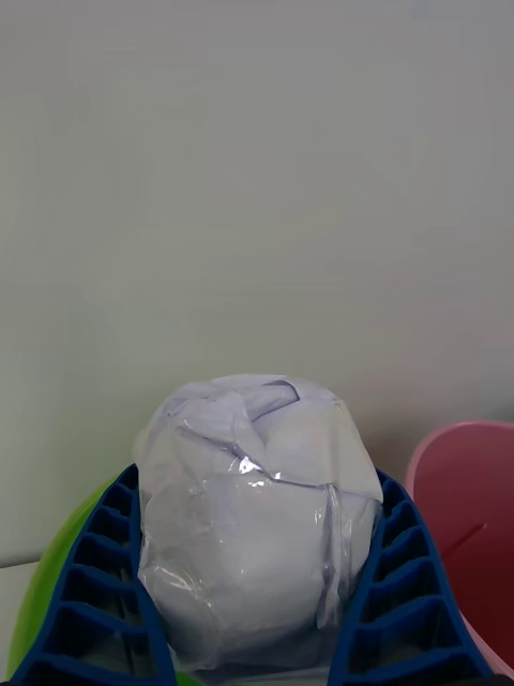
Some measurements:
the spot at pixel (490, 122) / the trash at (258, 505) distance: 22.8 cm
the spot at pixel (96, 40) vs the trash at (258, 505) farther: the spot at pixel (96, 40)
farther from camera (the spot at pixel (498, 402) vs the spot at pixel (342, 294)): the spot at pixel (498, 402)
